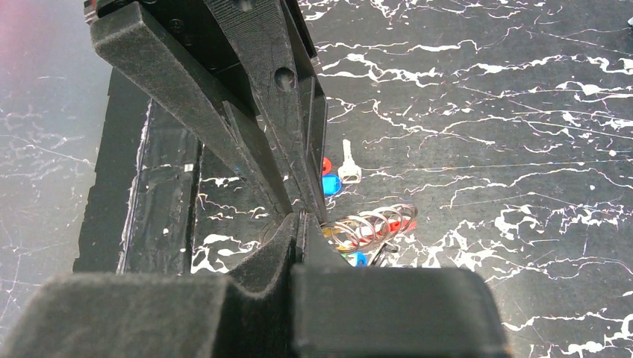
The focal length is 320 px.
the surface at <425, 203> depth (from camera) (cm)	33.3
depth reading for the surface at <173, 35> (cm)	12.3
depth of the surface at <595, 22> (cm)	39.6
camera-to-surface at <452, 213> distance (cm)	32.8
the surface at <173, 35> to the surface at <130, 254> dist (cm)	28.9
range to the surface at <130, 254> (cm)	33.7
viewer distance to the surface at <570, 244> (cm)	31.0
